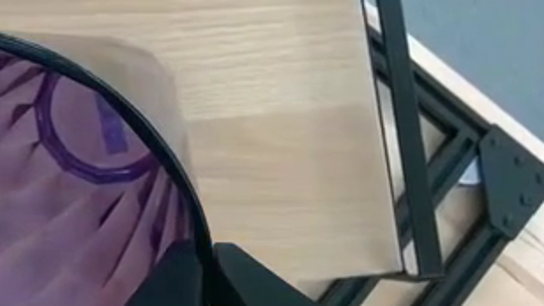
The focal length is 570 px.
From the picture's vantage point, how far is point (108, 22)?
0.281 meters

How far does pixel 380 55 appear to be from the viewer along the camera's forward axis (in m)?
0.326

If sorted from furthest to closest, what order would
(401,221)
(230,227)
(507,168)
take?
(507,168), (401,221), (230,227)

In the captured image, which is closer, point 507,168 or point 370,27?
point 370,27

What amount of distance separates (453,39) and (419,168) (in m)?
1.259

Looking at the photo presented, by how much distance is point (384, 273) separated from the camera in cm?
28.8

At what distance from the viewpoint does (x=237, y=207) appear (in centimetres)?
27.8

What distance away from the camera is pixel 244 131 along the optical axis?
0.936ft

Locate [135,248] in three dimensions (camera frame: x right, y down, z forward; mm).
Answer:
(-33, 23, 133)

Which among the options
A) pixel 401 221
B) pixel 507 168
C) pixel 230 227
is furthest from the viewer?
pixel 507 168

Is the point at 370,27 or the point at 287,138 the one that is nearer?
the point at 287,138

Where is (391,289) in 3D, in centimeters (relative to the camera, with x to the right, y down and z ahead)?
(8.3, 9.8, 43.5)

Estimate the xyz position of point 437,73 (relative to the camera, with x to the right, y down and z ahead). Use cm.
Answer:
(12.1, -5.9, 46.5)

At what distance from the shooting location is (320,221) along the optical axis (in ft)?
0.935

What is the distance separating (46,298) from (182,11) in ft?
0.623

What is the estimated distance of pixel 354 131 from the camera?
29.6 cm

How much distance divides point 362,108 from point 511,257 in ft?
0.744

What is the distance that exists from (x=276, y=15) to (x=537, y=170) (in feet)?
0.832

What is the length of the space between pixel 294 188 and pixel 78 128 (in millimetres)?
158

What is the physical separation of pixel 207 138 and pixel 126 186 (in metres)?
0.140

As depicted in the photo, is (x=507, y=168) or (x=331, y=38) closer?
(x=331, y=38)

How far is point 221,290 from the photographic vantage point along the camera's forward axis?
9.2 centimetres

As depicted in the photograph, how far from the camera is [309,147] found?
290 millimetres
